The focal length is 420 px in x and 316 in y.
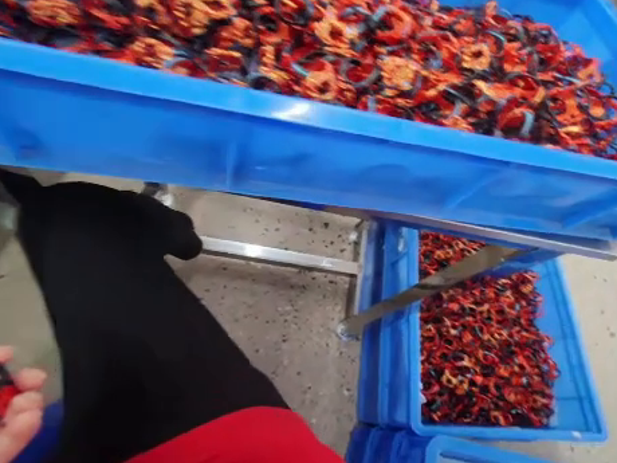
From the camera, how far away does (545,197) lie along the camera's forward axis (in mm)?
299

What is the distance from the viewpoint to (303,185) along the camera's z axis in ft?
0.993

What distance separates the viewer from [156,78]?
0.625 feet

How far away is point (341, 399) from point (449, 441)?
33.3 cm

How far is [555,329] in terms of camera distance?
899 millimetres

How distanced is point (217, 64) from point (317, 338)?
32.89 inches

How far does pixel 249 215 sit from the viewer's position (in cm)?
116.4

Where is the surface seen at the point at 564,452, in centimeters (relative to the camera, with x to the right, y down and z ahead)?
(60.2, 68.4, 97.5)

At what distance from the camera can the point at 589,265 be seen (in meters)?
1.300

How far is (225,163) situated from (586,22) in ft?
1.622

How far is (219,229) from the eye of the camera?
46.58 inches

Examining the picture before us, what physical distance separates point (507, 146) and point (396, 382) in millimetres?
723

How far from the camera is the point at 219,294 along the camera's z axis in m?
1.019

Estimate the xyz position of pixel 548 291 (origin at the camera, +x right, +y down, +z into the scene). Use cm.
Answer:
(55.9, 18.7, 93.0)

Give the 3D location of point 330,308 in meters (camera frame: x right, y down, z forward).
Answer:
(0.057, 0.242, 1.042)

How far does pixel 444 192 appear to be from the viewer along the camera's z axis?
0.301m

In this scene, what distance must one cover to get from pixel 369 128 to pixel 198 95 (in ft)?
0.275
